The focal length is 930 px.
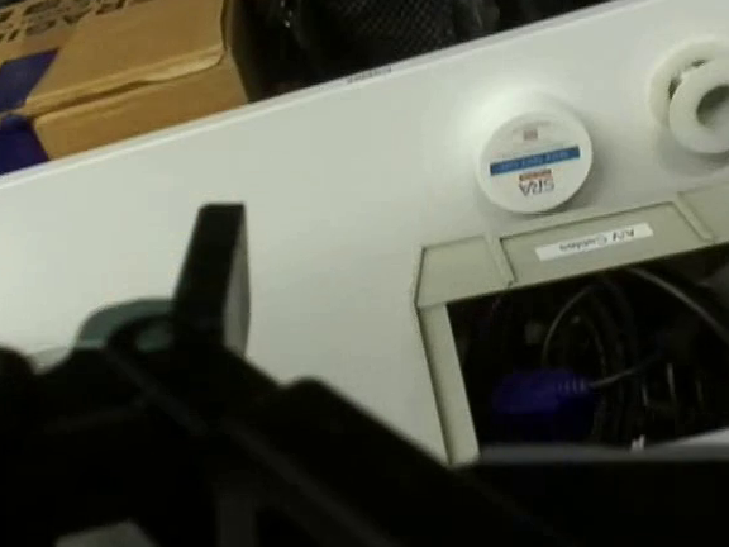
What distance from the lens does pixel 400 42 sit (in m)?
0.701

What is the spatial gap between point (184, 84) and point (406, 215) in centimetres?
17.2

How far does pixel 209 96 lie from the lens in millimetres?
608

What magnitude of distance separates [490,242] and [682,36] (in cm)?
16.6

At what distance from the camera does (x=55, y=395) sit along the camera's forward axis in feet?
0.362

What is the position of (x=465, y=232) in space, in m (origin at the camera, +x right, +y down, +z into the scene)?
(0.063, -0.026, 0.585)

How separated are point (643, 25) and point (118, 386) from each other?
0.488 meters

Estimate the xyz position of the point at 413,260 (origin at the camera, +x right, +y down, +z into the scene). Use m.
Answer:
(0.031, -0.009, 0.592)

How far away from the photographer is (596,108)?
1.813ft

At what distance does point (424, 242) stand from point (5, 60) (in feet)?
1.180

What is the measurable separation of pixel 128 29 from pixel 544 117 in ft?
1.083

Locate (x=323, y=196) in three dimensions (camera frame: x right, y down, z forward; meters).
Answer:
(-0.025, -0.047, 0.560)

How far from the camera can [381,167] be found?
21.86 inches

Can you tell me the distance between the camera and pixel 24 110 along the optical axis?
60.5 centimetres

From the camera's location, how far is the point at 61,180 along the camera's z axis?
52.8 centimetres

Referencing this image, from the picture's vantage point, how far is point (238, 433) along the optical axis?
9.1 cm

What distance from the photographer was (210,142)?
0.533 meters

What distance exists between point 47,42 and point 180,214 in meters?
0.251
